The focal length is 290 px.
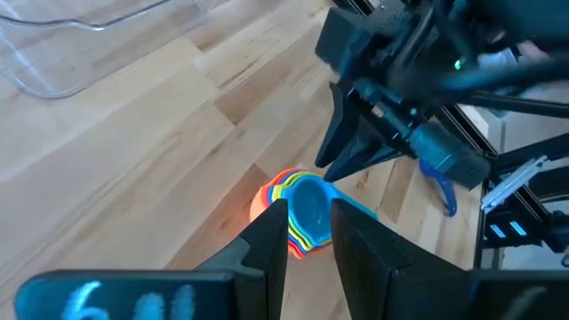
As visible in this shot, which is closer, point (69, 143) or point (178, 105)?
point (69, 143)

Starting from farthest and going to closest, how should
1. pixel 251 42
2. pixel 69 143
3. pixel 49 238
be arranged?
pixel 251 42, pixel 69 143, pixel 49 238

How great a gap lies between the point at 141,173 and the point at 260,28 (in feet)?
0.901

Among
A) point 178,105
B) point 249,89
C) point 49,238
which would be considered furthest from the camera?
point 249,89

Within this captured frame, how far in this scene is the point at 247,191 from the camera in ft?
1.051

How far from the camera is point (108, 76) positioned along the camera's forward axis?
284mm

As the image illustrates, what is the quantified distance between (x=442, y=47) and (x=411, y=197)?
33.2cm

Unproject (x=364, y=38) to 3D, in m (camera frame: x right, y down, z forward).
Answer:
(0.046, -0.073, 0.169)

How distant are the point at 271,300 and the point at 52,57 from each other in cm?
31.9

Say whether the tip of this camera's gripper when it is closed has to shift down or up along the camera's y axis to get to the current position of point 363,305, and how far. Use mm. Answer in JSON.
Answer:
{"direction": "down", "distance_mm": 18}

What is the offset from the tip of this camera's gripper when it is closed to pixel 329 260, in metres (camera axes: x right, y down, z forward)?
(0.042, 0.099, 0.235)

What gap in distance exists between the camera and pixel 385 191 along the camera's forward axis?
0.442 m

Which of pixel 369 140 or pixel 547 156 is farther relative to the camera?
pixel 547 156

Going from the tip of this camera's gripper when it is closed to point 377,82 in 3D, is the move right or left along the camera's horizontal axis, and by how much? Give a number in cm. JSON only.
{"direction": "right", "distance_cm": 5.5}

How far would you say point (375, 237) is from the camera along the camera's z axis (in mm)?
74

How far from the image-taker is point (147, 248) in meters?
0.251

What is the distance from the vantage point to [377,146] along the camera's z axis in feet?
0.780

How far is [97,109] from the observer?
0.879ft

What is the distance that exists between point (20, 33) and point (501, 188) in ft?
2.522

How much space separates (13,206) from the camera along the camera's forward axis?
0.214m

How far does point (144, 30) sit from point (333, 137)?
9.67 inches

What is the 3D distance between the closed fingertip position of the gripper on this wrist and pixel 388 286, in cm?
5.1

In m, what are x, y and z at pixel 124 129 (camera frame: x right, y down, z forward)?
(-0.155, -0.032, 0.275)

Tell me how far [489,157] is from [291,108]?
0.502m

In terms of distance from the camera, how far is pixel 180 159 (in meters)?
0.293

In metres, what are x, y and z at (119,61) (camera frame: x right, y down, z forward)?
(-0.172, -0.104, 0.295)

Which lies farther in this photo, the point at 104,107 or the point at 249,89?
the point at 249,89
